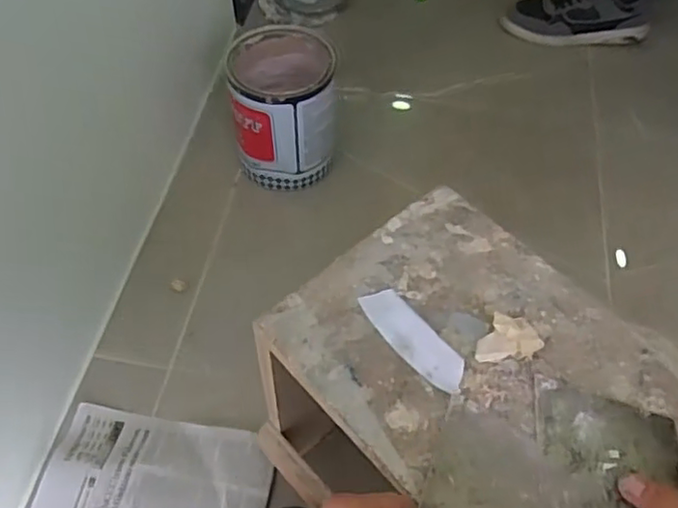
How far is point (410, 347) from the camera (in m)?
0.491
